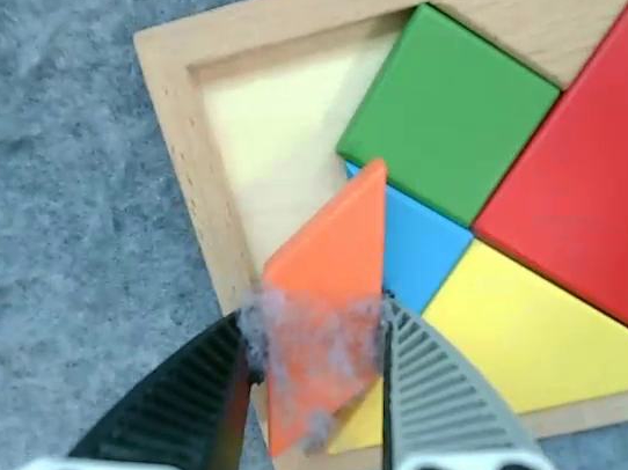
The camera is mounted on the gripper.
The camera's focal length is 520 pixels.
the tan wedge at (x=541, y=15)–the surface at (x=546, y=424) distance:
10.2 cm
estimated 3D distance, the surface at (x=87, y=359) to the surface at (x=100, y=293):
2.0 cm
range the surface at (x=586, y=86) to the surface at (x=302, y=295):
7.7 cm
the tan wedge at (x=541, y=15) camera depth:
11.2 cm
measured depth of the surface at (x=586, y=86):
11.6 cm
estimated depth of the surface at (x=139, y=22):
12.0 cm
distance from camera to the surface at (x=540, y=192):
12.2 cm
